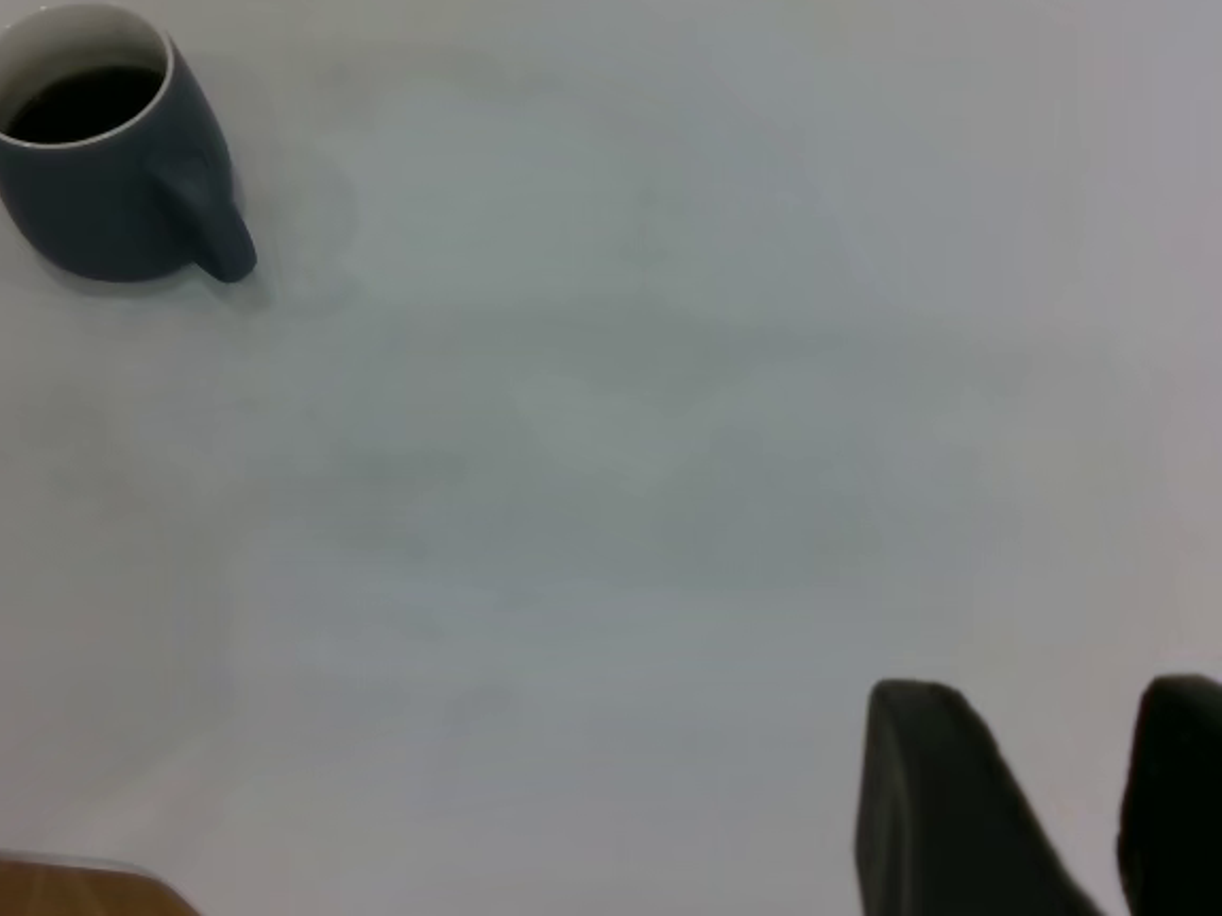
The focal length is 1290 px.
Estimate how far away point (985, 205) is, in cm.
59.8
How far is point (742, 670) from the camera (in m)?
0.490
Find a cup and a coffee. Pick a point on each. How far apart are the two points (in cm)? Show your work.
Cup: at (124, 88), depth ≈ 54.1 cm
Coffee: at (81, 107), depth ≈ 54.5 cm
Difference in the image plane ≈ 2.0 cm
Depth difference = 54.5 - 54.1 = 0.4 cm
Distance = √(difference in the image plane² + depth difference²) = √(2.0² + 0.4²) = 2.0 cm
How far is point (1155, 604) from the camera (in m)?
0.503
